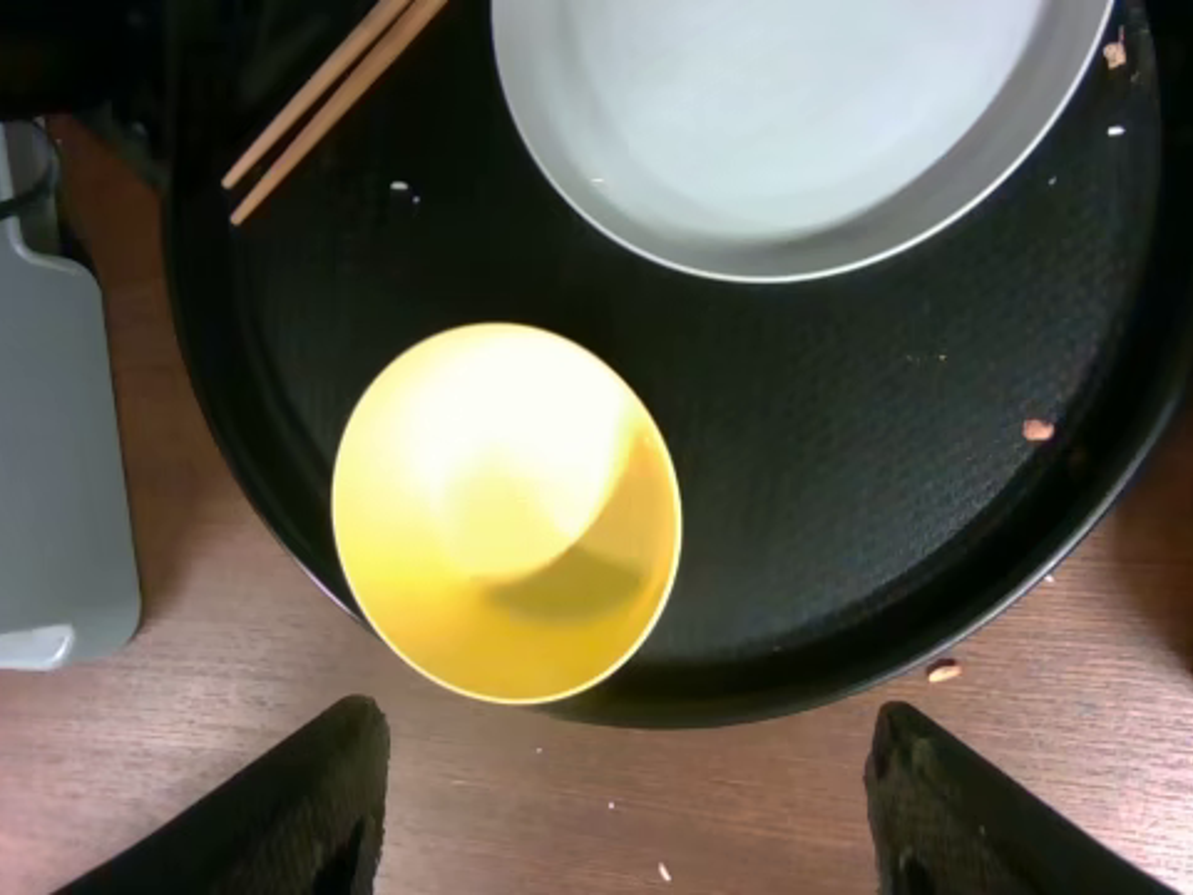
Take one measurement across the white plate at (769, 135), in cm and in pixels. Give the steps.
Real size ≈ 16.3 cm
Edges: (525, 140), (1037, 140)
Apparent size = 1037 − 525 = 512 px
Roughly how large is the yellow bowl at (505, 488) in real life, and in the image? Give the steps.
Real size ≈ 12.0 cm
Edges: (507, 324), (507, 702)
Apparent size = 702 − 324 = 378 px
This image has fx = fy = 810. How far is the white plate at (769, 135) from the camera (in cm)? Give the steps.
Distance from the camera = focal length × real size ÷ apparent size = 810 × 16.3 ÷ 512 = 25.8 cm
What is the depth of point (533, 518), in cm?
28.6
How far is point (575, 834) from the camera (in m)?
0.31
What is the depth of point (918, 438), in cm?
26.4
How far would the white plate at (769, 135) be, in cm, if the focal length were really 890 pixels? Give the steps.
Distance from the camera = focal length × real size ÷ apparent size = 890 × 16.3 ÷ 512 = 28.3 cm
